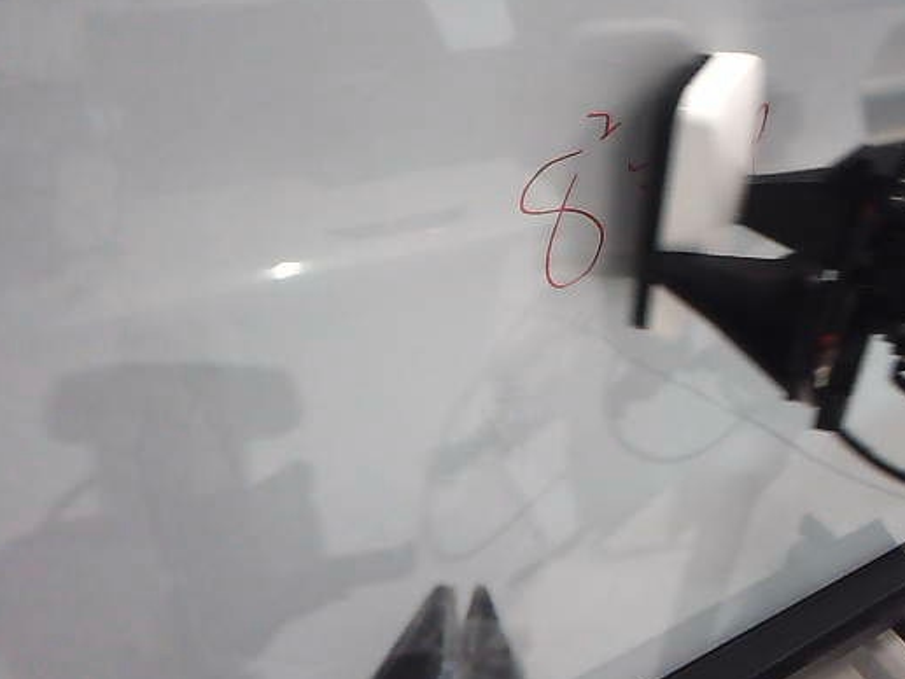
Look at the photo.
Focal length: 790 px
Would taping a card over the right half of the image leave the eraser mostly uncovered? No
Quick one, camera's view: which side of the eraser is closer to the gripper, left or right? Left
